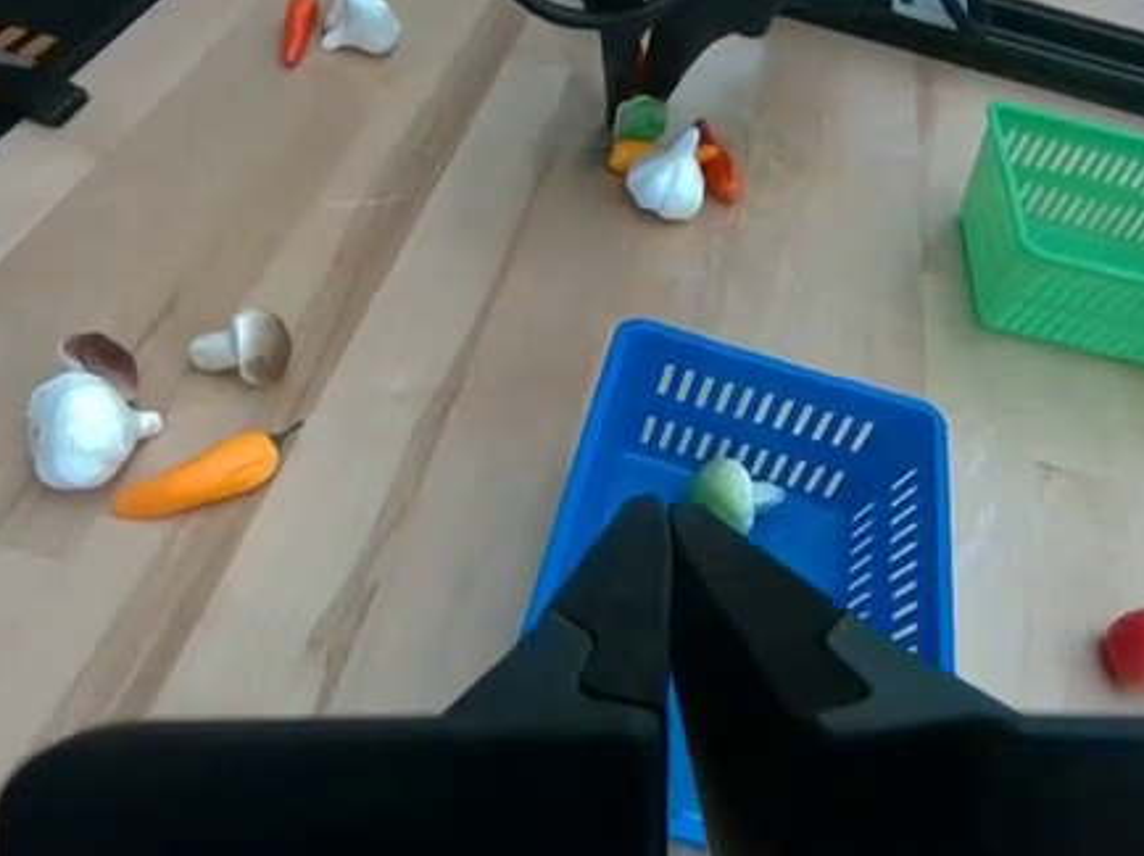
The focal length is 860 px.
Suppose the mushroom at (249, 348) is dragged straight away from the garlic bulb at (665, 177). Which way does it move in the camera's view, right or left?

Left

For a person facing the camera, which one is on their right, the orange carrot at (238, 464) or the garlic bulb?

The orange carrot

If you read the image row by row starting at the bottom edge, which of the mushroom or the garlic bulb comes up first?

The mushroom

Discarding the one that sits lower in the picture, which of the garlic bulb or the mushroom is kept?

The garlic bulb

